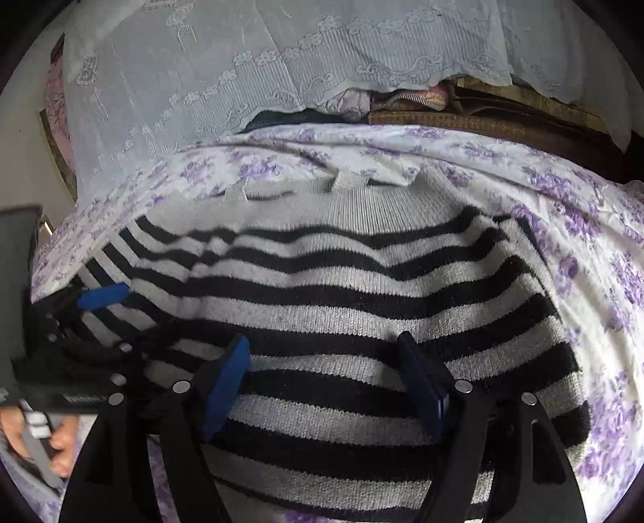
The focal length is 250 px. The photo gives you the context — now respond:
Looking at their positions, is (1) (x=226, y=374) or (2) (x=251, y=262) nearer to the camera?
(1) (x=226, y=374)

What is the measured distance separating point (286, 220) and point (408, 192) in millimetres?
105

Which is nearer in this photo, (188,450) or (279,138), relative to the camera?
(188,450)

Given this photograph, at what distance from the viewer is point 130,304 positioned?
0.508 ft

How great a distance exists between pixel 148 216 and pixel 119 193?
0.469 m

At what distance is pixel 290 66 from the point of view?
1.301ft

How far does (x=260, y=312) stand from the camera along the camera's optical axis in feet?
0.418

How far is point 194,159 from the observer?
405 millimetres

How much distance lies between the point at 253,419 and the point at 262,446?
0.013 m

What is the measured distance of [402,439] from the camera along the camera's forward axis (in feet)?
0.261

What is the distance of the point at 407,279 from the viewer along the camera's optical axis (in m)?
0.141

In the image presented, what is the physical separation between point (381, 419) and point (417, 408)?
0.053 ft

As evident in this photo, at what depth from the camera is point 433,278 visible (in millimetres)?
135

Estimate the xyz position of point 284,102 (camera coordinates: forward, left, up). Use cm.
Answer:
(46.4, 8.7, 39.2)

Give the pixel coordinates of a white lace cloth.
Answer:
(241,72)

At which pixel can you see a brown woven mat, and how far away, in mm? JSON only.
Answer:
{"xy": [503, 120], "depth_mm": 328}

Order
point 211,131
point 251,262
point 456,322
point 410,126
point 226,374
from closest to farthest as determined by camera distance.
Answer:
point 226,374, point 456,322, point 251,262, point 410,126, point 211,131

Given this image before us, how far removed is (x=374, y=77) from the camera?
1.194 ft

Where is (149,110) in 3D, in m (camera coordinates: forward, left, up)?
(0.478, 0.512, 0.486)
